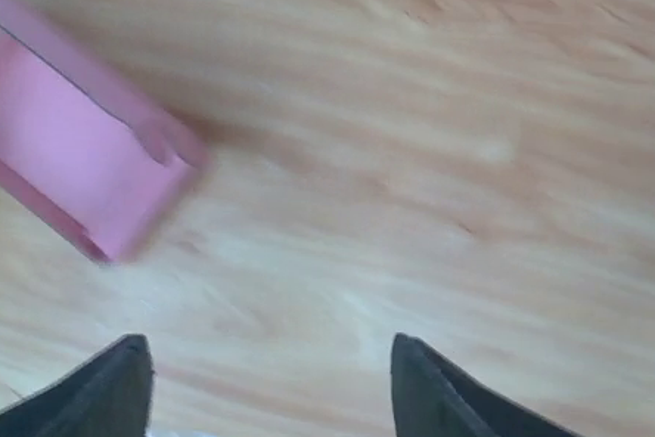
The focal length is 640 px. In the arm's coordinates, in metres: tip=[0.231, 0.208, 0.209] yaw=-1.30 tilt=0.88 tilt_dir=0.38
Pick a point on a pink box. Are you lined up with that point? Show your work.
Pink box: pixel (47, 120)
Where the gripper would land if it went straight down: (312, 310)
Offset right in the image ≈ -0.149 m
Offset up in the image ≈ 0.110 m
Image right, in the arm's axes = (cos(yaw), sin(yaw)) = (cos(-1.30), sin(-1.30)) = (0.267, -0.964)
Image up, in the arm's axes = (-sin(yaw), cos(yaw)) = (0.964, 0.267)
Move = offset right · image right + offset up · image up = -0.149 · (0.267, -0.964) + 0.110 · (0.964, 0.267) = (0.066, 0.173) m
Goal = tip + move = (0.231, 0.208) + (0.066, 0.173) = (0.297, 0.381) m
Distance to move = √(0.066² + 0.173²) = 0.185 m
Lined up (within 0.02 m)? 0.185 ≥ 0.02, so no
